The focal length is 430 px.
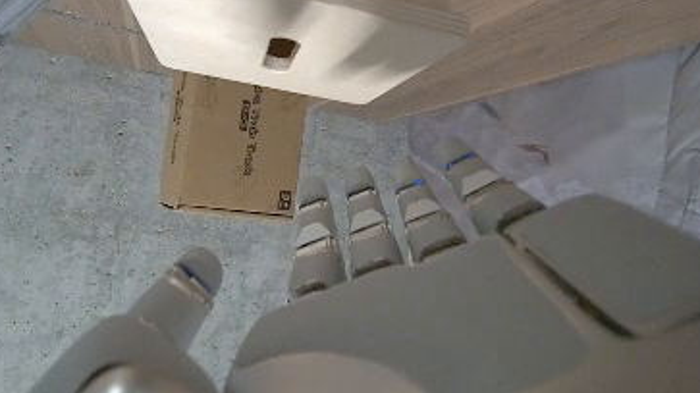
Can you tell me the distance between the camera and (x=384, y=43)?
7.90 inches

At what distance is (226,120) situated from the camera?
0.451m

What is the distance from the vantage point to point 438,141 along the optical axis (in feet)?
2.549

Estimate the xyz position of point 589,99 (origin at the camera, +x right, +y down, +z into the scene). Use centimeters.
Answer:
(27.5, -10.6, 51.5)

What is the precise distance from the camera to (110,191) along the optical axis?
744mm

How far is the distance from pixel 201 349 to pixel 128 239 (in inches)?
9.40

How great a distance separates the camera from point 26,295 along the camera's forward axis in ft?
2.284

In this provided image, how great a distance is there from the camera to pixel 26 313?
2.285 feet

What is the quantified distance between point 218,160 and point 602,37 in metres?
0.400

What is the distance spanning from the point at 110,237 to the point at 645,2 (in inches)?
31.50

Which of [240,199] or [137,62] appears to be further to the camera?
[137,62]

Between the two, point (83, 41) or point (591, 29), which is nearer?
point (591, 29)

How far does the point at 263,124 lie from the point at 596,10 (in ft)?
1.102

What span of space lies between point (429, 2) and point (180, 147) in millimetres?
329

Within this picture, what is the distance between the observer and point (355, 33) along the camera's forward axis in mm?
192

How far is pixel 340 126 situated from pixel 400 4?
76.2 cm

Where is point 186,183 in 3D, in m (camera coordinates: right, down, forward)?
(-0.170, -0.012, 0.430)

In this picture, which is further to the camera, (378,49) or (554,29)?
(554,29)

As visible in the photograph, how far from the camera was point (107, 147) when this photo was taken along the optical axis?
2.433 ft

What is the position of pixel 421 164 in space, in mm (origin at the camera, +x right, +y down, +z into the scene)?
(130, -57, 814)

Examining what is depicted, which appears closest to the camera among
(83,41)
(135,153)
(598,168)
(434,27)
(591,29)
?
(434,27)

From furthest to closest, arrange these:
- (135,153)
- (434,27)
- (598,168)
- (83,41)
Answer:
(135,153)
(83,41)
(598,168)
(434,27)

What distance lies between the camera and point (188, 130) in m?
0.429
